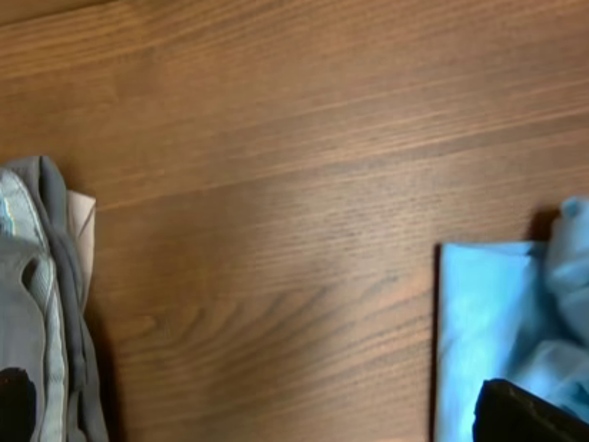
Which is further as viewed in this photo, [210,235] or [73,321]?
[210,235]

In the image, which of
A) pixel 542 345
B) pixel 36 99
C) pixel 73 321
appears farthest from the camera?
pixel 36 99

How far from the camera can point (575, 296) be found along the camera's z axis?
33.1cm

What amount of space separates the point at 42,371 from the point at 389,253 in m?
0.251

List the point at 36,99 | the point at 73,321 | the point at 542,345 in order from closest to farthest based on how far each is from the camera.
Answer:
the point at 73,321, the point at 542,345, the point at 36,99

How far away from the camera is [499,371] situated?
1.131 feet

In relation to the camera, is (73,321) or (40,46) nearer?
(73,321)

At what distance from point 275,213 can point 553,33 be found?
0.251m

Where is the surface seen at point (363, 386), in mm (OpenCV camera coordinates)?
(51, 124, 348)

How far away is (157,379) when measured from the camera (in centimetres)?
34.7

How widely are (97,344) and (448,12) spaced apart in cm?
37.3

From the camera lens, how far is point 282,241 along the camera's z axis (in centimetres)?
35.5

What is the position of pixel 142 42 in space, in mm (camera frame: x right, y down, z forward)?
(-122, -143, 365)

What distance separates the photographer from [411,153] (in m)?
0.361

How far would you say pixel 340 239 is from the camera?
1.166ft

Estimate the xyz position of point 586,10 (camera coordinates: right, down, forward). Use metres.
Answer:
(0.219, -0.158, 0.369)

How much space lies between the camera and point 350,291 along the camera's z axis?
1.157 feet

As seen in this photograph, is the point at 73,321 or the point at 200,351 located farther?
the point at 200,351

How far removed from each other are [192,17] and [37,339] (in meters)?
0.265

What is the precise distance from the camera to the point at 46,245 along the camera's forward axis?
11.00 inches

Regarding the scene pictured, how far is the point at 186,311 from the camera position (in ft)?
1.150

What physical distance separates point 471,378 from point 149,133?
0.996 feet

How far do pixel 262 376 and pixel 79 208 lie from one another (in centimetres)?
18.8
